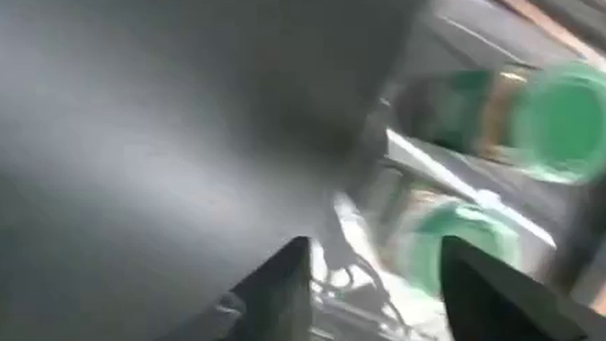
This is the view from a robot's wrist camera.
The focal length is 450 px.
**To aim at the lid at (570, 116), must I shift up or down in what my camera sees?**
Up.

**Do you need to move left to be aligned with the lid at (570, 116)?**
No.

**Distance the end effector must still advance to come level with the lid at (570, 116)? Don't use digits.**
Seven centimetres.

